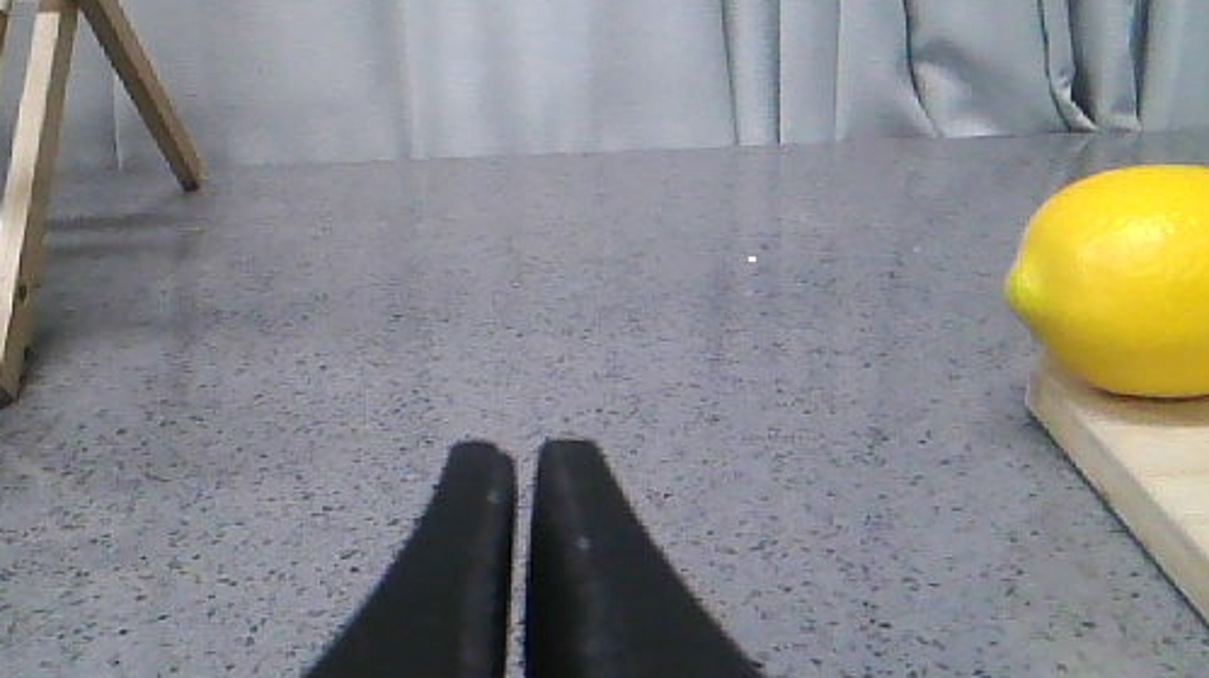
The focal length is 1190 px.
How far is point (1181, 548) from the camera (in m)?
0.284
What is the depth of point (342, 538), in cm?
33.2
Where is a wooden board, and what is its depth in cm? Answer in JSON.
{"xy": [1200, 475], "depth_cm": 30.3}
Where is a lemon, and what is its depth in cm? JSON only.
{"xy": [1152, 282], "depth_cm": 31.5}
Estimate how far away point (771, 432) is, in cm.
37.6
